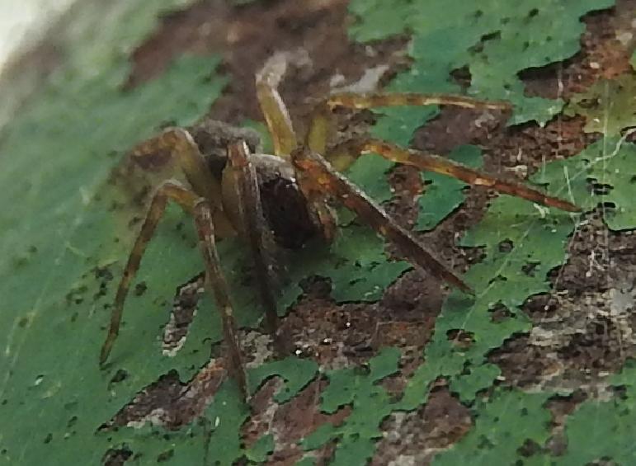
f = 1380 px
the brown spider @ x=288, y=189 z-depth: 5.0 centimetres
